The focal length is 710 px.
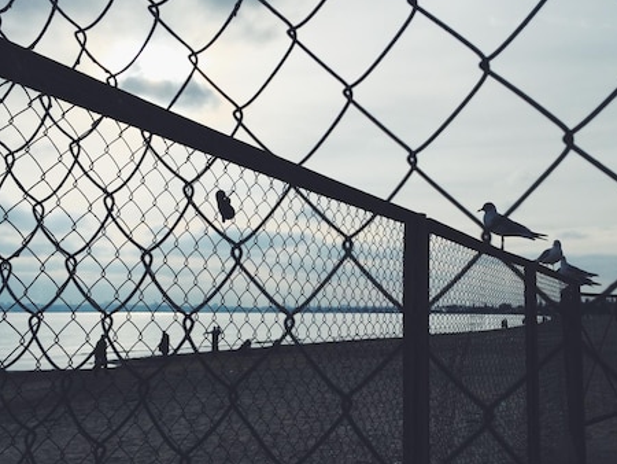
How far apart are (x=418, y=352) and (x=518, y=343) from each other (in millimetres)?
3446

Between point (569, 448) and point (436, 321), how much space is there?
3.48m

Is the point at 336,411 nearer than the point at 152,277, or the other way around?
the point at 152,277

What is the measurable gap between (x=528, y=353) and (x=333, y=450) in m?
4.01

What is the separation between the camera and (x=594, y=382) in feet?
39.6

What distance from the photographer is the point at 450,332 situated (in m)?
4.27

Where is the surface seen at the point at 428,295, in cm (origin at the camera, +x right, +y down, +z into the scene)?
(37, 19, 214)

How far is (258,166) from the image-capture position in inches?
65.4

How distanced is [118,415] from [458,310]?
8.88 metres

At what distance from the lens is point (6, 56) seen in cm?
159

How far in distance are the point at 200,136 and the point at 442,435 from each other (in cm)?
303

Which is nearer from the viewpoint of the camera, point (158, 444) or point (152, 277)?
point (152, 277)

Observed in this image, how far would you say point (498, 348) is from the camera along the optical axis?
5.17m

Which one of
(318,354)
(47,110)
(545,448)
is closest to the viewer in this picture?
(47,110)

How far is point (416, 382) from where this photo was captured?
206 cm

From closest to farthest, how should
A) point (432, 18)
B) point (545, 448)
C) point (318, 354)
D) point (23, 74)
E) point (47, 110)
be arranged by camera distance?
point (432, 18) → point (23, 74) → point (47, 110) → point (318, 354) → point (545, 448)

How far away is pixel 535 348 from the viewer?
4603mm

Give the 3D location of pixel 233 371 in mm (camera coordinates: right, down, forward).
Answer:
(-1701, 3180, 16100)

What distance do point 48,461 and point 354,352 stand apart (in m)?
5.60

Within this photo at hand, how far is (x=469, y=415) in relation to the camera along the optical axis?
4592 mm

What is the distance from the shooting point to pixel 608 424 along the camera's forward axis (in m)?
9.95

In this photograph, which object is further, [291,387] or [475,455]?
[291,387]

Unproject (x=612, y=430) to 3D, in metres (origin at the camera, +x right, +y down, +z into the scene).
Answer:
(4.14, 2.70, 9.43)
